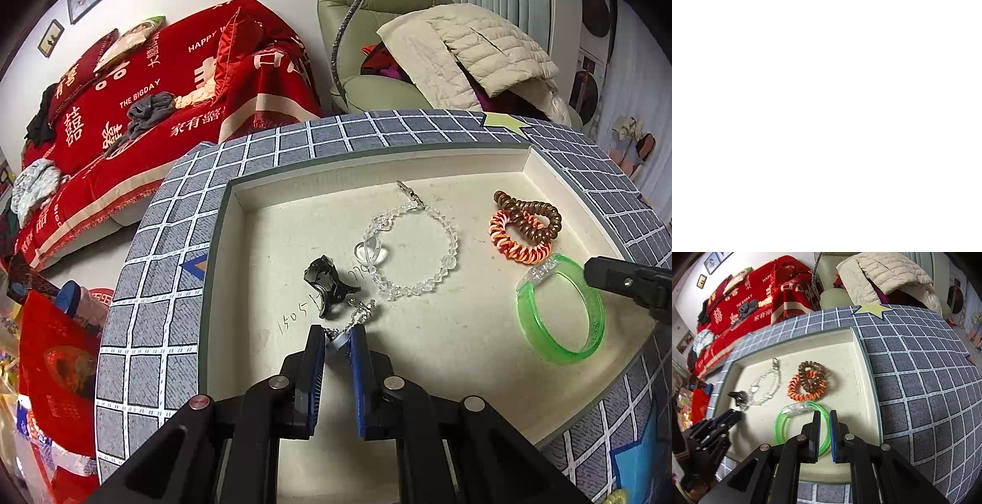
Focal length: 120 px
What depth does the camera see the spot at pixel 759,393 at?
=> Looks like 19.4 centimetres.
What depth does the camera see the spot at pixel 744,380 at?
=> Looks like 22.9 centimetres.
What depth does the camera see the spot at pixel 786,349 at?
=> Looks like 21.8 centimetres.
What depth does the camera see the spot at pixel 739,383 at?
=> Looks like 23.2 centimetres.
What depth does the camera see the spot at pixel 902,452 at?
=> Looks like 10.0 centimetres.
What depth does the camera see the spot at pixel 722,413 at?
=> Looks like 18.8 centimetres.
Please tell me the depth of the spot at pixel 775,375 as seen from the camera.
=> It's about 20.5 centimetres away.
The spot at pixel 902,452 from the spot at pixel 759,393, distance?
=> The distance is about 23.6 centimetres.
